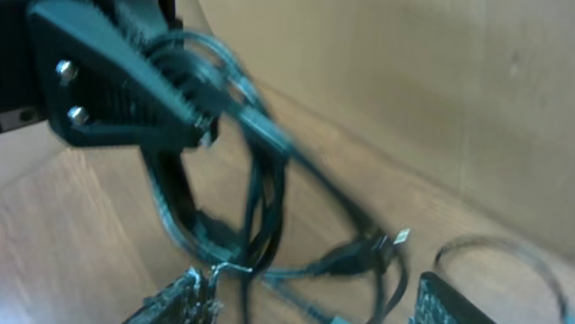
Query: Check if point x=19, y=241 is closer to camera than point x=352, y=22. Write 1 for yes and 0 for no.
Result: 0
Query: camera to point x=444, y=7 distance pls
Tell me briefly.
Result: I'd estimate 0.342 meters.
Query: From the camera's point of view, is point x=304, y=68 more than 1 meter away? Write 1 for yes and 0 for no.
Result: 0
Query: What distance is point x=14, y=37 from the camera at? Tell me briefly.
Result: 0.156 meters from the camera.
